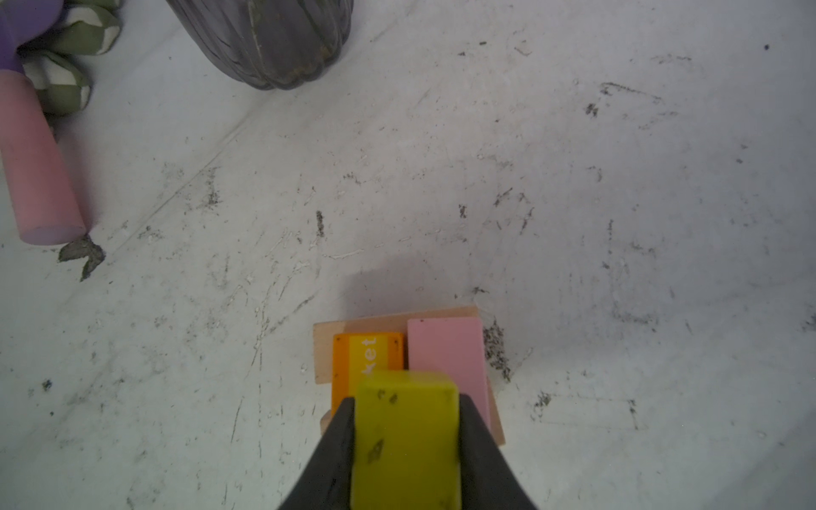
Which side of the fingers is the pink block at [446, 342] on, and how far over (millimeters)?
Right: 18 millimeters
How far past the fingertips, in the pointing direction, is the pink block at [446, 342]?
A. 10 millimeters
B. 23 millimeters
B
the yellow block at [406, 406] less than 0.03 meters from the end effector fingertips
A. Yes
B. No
A
